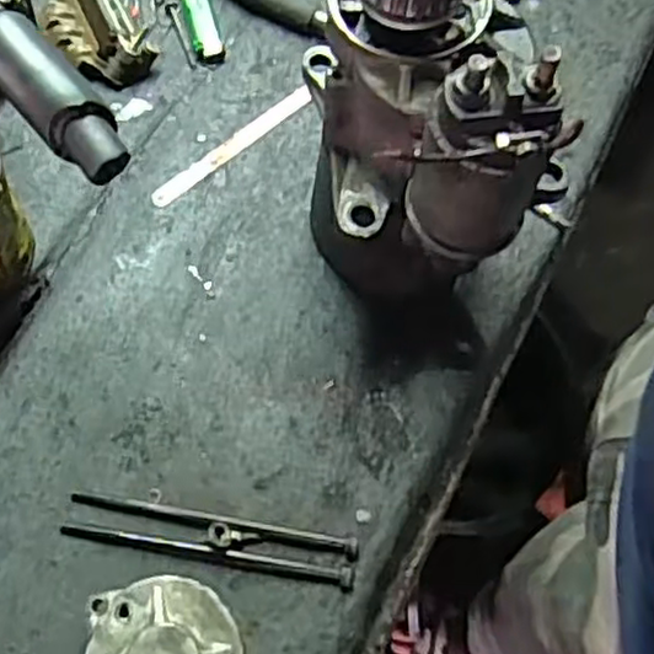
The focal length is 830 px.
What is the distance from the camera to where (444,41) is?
39.7cm

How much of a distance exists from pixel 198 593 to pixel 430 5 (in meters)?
0.318

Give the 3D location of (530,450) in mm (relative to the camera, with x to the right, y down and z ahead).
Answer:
(224, 132, 1021)

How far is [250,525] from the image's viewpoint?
50.5 centimetres

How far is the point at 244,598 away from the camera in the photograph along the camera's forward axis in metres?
0.496

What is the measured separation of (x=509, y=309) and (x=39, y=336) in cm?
30.9

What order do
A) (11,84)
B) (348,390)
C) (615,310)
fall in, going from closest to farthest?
(11,84) < (348,390) < (615,310)

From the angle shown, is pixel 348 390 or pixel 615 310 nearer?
pixel 348 390

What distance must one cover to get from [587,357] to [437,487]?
965 mm

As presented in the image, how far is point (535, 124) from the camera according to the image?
1.030 feet

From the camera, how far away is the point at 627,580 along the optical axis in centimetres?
48.1

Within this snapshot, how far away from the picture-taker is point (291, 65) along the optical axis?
62.1cm

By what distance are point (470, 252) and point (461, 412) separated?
18.0 cm

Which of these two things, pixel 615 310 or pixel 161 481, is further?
pixel 615 310

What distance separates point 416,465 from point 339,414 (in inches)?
2.10

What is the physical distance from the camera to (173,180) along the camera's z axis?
1.891 ft

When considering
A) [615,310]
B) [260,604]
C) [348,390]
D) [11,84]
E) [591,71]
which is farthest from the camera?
[615,310]

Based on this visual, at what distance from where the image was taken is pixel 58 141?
317mm

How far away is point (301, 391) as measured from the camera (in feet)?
1.782

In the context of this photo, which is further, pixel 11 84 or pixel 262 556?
pixel 262 556

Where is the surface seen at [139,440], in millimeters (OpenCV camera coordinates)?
(-117, 67, 520)

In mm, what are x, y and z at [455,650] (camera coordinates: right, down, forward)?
(159, 414, 1218)

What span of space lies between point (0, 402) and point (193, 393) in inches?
4.74
